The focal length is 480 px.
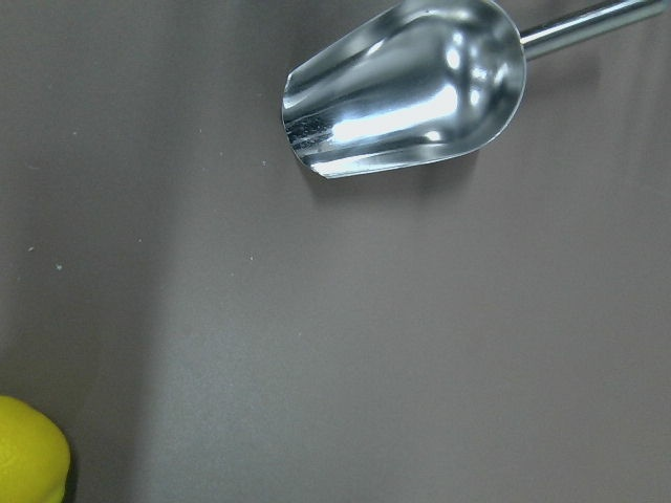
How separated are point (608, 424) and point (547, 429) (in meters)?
0.05

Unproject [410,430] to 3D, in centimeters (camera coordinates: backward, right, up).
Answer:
(-35.4, 5.4, -13.2)

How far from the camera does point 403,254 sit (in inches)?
13.41

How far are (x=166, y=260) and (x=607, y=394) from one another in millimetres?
345

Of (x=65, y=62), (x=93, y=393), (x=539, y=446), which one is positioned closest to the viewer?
(x=65, y=62)

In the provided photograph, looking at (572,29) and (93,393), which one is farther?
(93,393)

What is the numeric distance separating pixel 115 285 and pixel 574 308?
32.6 cm

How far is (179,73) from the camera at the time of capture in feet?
1.00

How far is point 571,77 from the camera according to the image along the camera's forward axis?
1.135 feet

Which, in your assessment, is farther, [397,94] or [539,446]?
[539,446]

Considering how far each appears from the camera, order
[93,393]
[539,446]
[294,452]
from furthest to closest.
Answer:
[539,446] → [294,452] → [93,393]

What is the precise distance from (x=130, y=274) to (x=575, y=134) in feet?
1.06

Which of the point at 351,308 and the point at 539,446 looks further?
the point at 539,446

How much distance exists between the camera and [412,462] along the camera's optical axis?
357 millimetres

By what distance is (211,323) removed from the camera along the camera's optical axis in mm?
323

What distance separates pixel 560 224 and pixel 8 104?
374 millimetres

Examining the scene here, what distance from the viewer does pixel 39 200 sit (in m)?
0.30

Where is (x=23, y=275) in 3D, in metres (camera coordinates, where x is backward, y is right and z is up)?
(-0.302, -0.196, -0.016)

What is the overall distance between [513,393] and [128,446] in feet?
0.91

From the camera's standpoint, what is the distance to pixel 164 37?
0.30m

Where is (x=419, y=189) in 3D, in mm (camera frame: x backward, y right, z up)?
(-336, 58, 42)

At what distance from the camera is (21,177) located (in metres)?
0.30

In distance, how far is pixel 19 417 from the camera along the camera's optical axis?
275 millimetres
